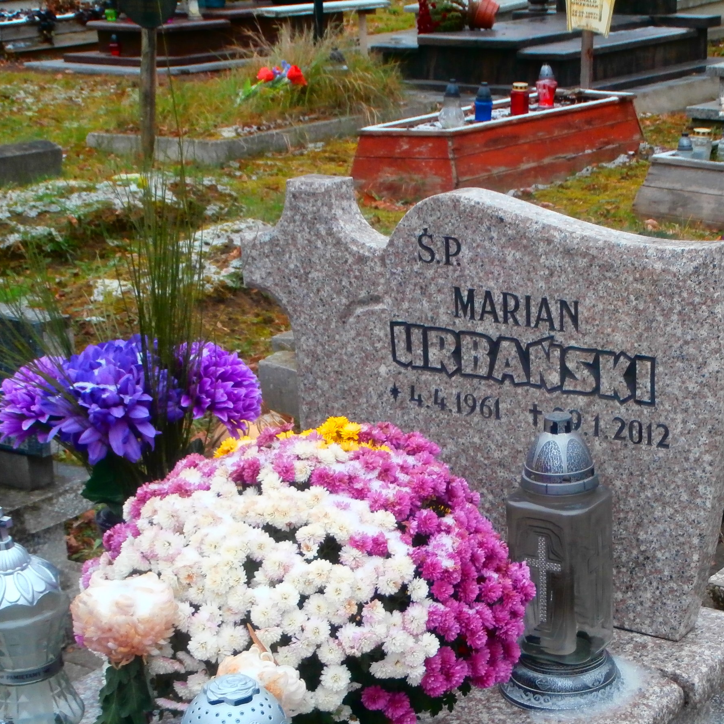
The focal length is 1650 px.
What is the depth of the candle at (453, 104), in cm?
746.1
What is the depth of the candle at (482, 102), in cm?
759.2
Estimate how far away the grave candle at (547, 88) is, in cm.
801.3
